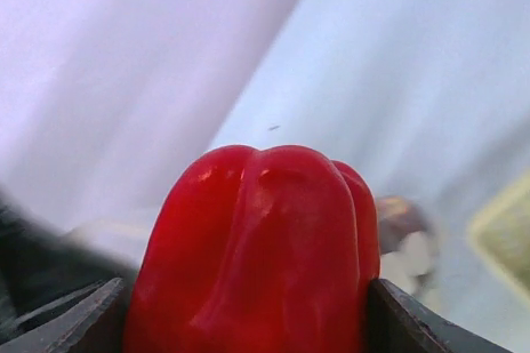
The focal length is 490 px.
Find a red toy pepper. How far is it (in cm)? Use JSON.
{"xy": [249, 312], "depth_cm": 11.3}
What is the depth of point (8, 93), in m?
0.517
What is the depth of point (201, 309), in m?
0.118
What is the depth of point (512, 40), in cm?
44.2
